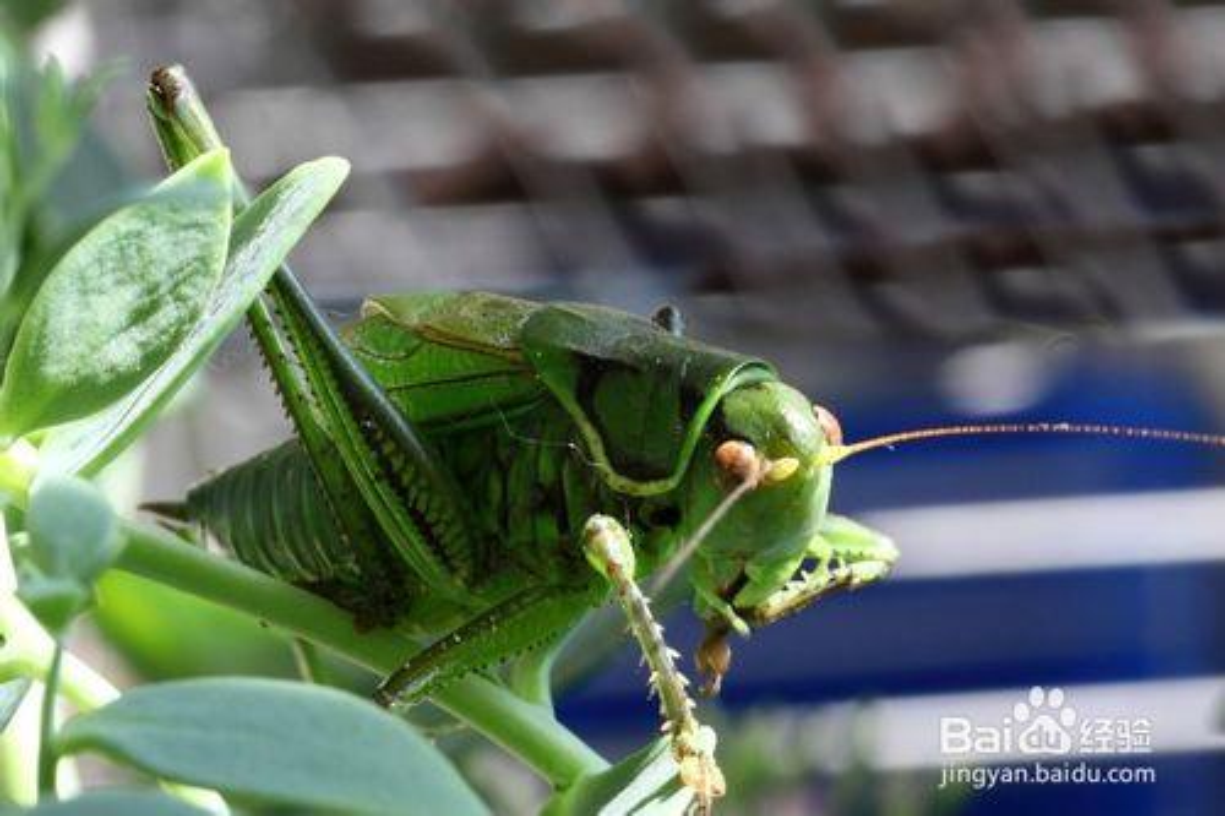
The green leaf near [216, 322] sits 0.143 m from the camera.
